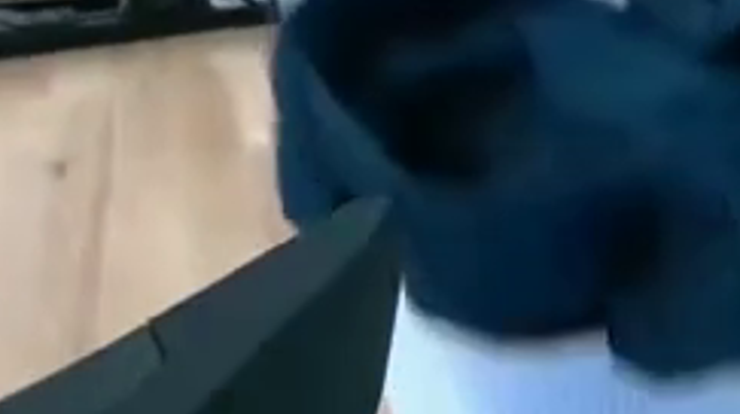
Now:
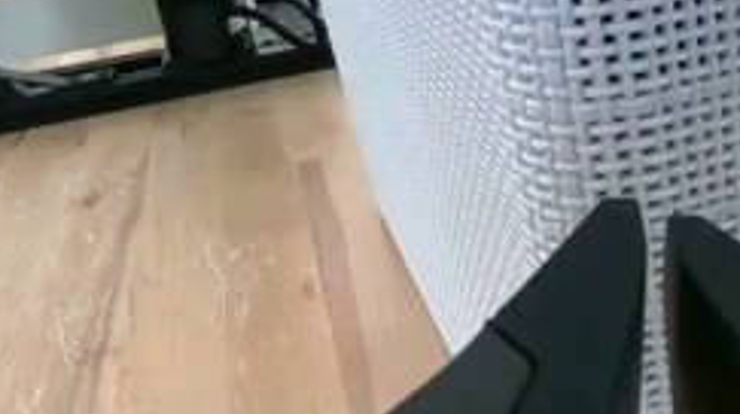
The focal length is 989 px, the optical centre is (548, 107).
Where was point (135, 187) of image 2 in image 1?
[103, 156]
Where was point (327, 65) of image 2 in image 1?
[273, 22]
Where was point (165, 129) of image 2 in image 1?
[124, 82]
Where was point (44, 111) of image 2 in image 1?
[2, 47]
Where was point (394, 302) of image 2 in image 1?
hidden
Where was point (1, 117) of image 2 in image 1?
out of view
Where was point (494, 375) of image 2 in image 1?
on the gripper
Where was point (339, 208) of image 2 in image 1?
hidden
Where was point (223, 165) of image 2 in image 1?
[183, 141]
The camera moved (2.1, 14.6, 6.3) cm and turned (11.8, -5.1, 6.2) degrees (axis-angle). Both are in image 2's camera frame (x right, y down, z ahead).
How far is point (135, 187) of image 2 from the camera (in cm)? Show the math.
Same point in image 1: (103, 156)
Lens distortion: small
With the camera's turn undone = (103, 156) rotated by (-11.8, 5.1, -6.2) degrees = (210, 403)
Parallax in y = 403 - 187 = 216 px
Pixels from centre = 403 - 107 = 296 px
Depth = (focal length * move down - pixels from centre * move ahead) / parallax = (989 * 14.6 - 296 * 6.3) / 216 = (14439.4 - 1864.8) / 216 = 12574.6 / 216 = 58.2 cm
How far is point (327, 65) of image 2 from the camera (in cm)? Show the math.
Same point in image 1: (273, 22)
Lens distortion: small
With the camera's turn undone = (273, 22) rotated by (-11.8, 5.1, -6.2) degrees = (368, 251)
Parallax in y = 251 - 65 = 186 px
Pixels from centre = 251 - 107 = 144 px
Depth = (focal length * move down - pixels from centre * move ahead) / parallax = (989 * 14.6 - 144 * 6.3) / 186 = (14439.4 - 907.2) / 186 = 13532.2 / 186 = 72.8 cm
